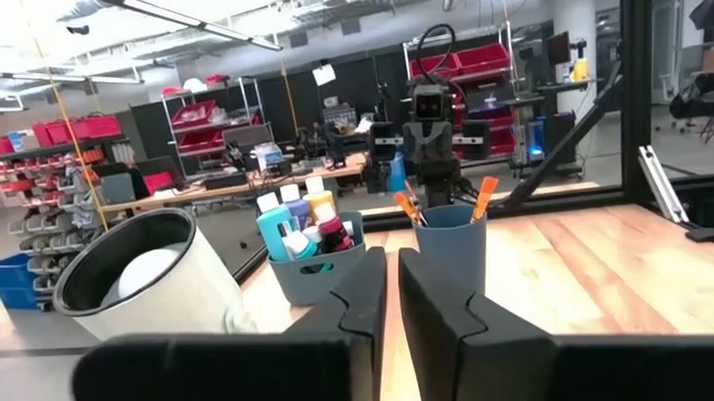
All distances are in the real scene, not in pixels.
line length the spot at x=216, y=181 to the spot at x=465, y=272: 2.154 meters
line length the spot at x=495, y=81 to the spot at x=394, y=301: 3.908 meters
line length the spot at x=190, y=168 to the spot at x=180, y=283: 5.255 meters
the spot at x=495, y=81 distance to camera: 3.844 meters
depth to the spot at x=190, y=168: 4.993 meters
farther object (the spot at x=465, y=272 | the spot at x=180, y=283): The spot at x=465, y=272
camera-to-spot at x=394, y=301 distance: 0.495 meters
